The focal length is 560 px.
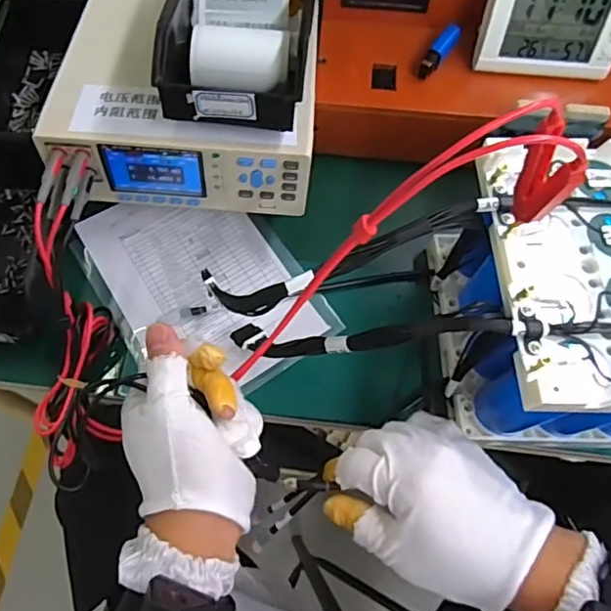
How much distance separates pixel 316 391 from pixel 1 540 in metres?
0.925

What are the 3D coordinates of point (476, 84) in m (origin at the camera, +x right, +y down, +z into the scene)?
(0.151, -0.199, 0.495)

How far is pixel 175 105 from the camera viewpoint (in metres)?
0.374

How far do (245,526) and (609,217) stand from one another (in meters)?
0.301

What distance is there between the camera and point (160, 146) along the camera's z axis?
40.3 centimetres

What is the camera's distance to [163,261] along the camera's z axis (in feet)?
1.658

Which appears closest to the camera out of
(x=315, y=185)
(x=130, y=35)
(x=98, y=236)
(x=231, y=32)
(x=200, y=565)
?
(x=200, y=565)

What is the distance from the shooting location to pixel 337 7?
0.504 meters

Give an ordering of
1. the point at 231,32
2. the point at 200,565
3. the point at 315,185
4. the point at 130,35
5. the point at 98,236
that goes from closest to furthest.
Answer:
the point at 200,565 < the point at 231,32 < the point at 130,35 < the point at 98,236 < the point at 315,185

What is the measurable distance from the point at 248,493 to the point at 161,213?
27.9 cm

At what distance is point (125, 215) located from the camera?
1.670 ft

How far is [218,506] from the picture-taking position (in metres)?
0.320

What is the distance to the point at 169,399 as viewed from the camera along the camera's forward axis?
1.064 ft

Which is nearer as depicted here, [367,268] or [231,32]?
[231,32]

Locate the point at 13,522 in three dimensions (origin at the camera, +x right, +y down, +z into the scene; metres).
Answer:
(-0.573, 0.419, 1.095)

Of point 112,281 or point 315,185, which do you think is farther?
point 315,185

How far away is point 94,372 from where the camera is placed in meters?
0.457

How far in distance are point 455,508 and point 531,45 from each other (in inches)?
14.80

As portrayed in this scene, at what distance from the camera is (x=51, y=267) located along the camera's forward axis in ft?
1.354

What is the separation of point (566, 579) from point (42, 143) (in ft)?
1.437

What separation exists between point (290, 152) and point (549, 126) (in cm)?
18.3

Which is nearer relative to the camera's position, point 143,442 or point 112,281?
point 143,442

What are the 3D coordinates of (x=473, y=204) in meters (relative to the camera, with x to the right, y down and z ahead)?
(0.107, -0.066, 0.366)
